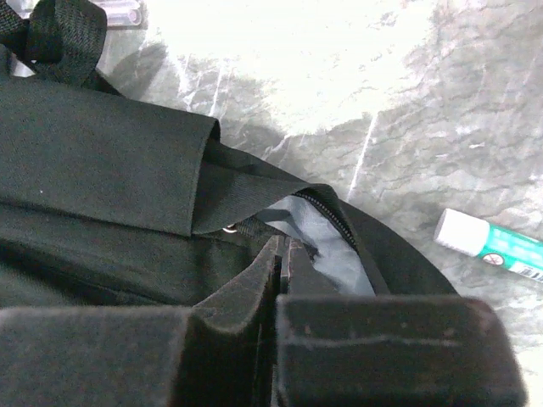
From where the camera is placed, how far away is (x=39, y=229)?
206 mm

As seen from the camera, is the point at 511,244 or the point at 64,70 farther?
the point at 64,70

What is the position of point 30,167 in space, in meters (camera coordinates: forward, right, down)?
(0.206, -0.128, -0.019)

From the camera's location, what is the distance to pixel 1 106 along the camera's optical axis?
0.697 feet

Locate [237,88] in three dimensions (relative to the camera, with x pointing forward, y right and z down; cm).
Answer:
(22.5, -2.0, -7.0)

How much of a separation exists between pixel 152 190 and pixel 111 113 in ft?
0.16

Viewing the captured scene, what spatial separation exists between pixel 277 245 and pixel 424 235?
11.0cm

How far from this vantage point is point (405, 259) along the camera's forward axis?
0.18 m

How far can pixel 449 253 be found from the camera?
0.20 meters

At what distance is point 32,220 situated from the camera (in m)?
0.21

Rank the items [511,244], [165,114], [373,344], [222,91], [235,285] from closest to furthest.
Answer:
1. [373,344]
2. [235,285]
3. [511,244]
4. [165,114]
5. [222,91]

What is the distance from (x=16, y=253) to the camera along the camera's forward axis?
0.22m

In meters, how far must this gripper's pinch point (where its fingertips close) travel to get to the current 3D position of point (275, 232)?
0.06

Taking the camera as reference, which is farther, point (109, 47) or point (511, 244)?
point (109, 47)

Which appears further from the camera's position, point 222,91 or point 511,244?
point 222,91

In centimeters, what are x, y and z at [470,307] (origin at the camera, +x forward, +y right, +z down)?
(3.3, 1.9, 1.0)

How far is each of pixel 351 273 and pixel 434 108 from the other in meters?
0.10

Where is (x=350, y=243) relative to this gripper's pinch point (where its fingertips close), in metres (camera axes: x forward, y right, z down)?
(0.035, 0.034, 0.002)

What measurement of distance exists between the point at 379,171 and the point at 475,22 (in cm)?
8.7

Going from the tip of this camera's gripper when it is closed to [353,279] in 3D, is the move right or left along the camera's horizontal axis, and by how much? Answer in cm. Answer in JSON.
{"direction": "right", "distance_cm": 3.6}

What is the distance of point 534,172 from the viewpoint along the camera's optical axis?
17.6cm

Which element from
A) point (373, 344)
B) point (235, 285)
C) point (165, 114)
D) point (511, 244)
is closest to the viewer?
point (373, 344)

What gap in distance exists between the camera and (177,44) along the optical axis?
233mm

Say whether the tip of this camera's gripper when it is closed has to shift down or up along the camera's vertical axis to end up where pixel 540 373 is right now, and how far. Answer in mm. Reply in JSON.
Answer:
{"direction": "down", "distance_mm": 79}

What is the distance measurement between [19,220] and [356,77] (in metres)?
0.20

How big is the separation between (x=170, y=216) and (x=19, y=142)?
0.306ft

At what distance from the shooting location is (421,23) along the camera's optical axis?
0.592 ft
